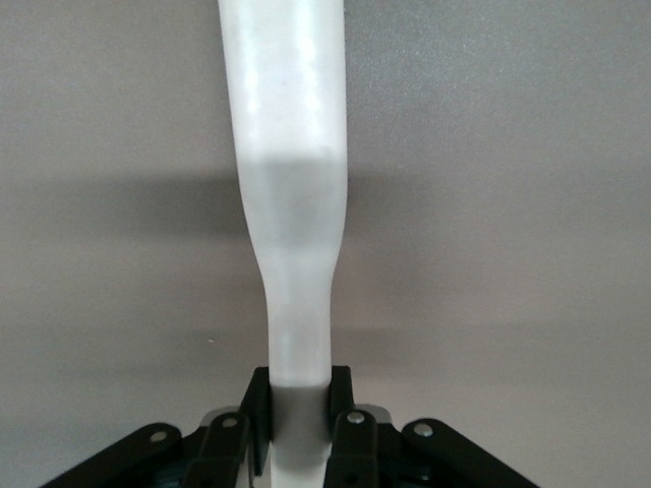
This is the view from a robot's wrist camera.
When pixel 371,365 and pixel 169,143 are compared by camera distance, the farther is pixel 371,365.
From the lens, pixel 270,419 is about 14.3 cm away.
Weighing pixel 326,242 against pixel 86,118 for camera distance, the nearer is pixel 326,242.
Relative to the camera, pixel 565,200 sits at a depth of 17.8 cm.
Pixel 270,419 and pixel 169,143 sit about 12.6 cm from each other.
Pixel 126,72 sits 17.0 cm from the camera.
